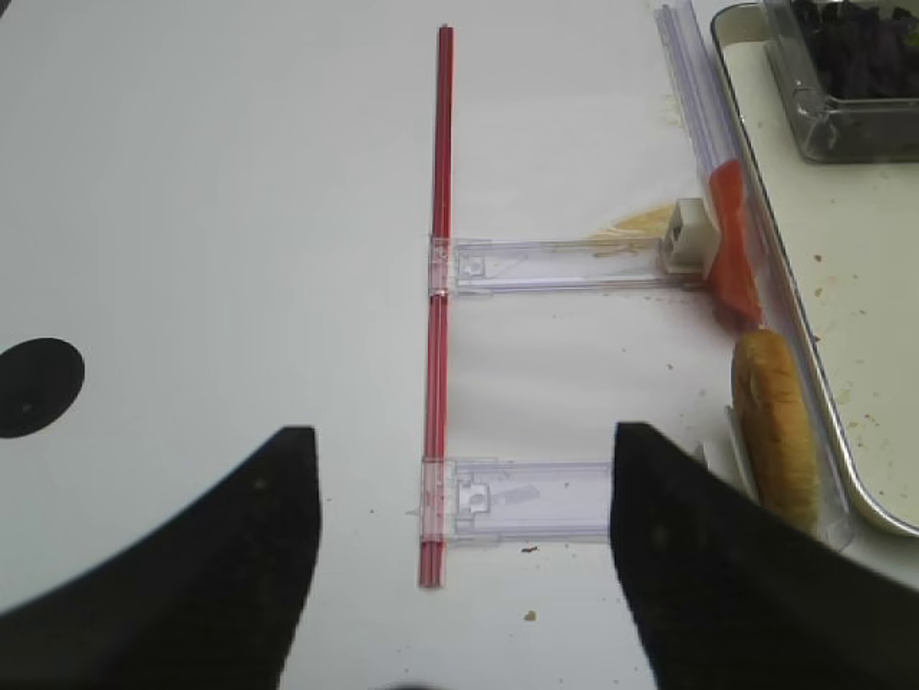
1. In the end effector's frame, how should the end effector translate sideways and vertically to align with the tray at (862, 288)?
It's 218 millimetres right and 57 millimetres down in the gripper's frame.
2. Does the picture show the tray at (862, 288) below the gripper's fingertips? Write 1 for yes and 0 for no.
0.
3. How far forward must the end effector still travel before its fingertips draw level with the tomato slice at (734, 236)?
Roughly 237 millimetres.
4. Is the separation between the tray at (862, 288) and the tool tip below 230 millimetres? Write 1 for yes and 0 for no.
0
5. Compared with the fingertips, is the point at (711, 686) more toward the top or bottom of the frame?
The point at (711, 686) is closer to the bottom edge than the fingertips.
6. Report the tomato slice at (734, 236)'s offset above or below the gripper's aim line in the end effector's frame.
Move 23 millimetres down.
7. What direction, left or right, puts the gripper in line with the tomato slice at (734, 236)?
It's right for the tomato slice at (734, 236).
